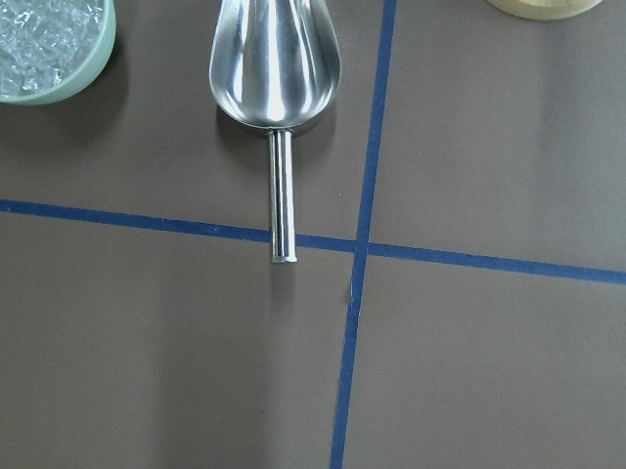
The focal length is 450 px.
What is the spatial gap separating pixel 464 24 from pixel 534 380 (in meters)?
0.293

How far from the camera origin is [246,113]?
33.8cm

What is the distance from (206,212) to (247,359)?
122 mm

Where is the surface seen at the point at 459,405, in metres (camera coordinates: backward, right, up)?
(-0.357, 0.114, -0.136)

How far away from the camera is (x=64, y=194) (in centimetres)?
36.5

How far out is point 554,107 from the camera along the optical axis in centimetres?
36.7

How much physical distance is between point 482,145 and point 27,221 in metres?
0.372

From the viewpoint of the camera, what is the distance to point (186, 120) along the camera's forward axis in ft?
1.207

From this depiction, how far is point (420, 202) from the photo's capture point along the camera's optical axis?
364 mm

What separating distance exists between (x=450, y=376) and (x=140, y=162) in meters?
0.302

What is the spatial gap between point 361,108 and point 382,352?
197mm

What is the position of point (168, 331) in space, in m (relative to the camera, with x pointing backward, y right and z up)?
(-0.360, -0.116, -0.079)

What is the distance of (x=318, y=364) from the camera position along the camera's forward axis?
359mm

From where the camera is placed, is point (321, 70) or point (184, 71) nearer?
point (321, 70)

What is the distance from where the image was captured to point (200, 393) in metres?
0.358

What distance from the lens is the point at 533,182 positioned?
364 mm

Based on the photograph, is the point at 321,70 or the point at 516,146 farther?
the point at 516,146

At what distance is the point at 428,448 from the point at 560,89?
0.308 meters

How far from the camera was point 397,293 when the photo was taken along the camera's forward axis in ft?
1.184

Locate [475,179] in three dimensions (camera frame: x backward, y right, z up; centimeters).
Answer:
(-36.5, 13.0, 4.3)
